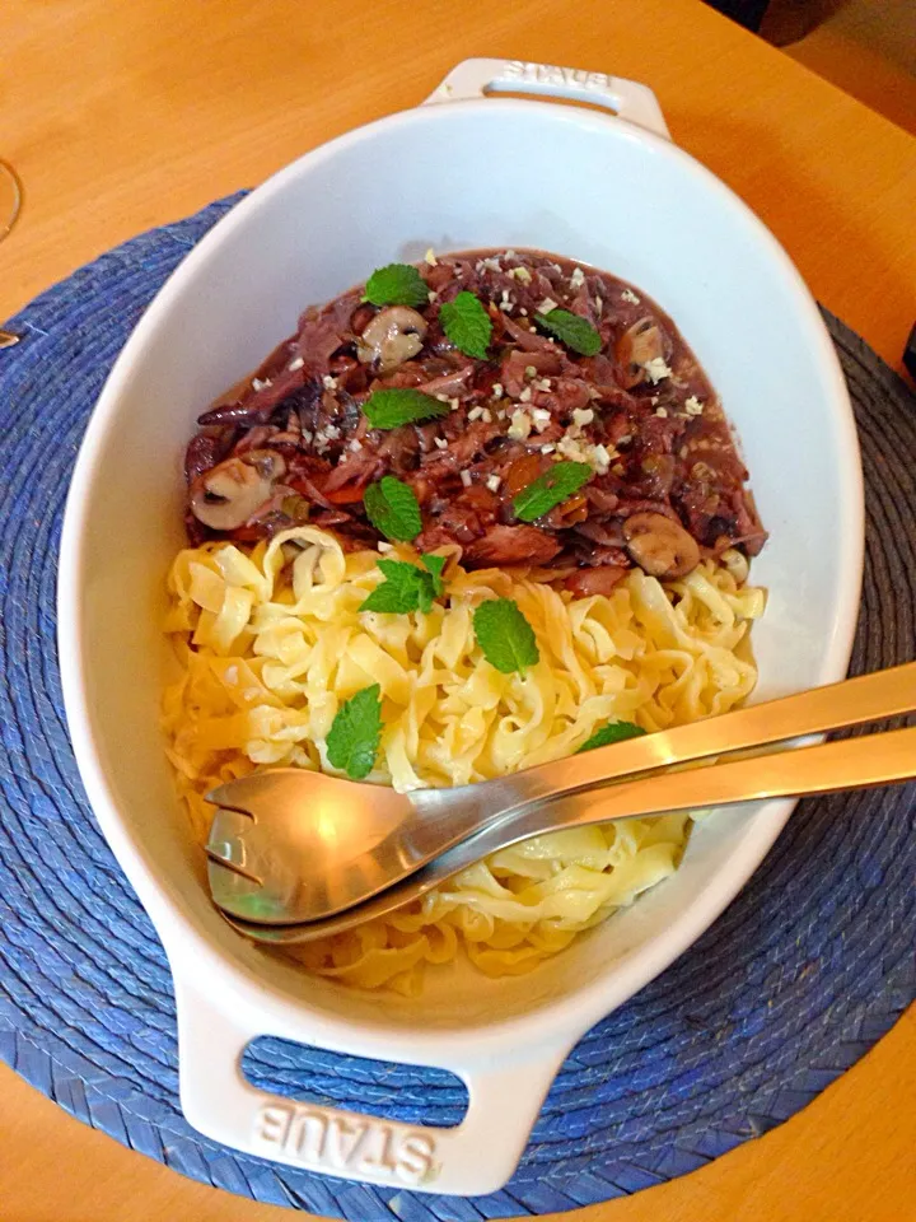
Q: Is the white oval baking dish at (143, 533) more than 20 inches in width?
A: no
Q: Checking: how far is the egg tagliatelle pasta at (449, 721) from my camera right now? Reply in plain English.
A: Along the camera's viewing axis, the egg tagliatelle pasta at (449, 721) is 16.7 inches out.
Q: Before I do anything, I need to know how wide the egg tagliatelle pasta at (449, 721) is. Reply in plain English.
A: The estimated width of the egg tagliatelle pasta at (449, 721) is 6.8 inches.
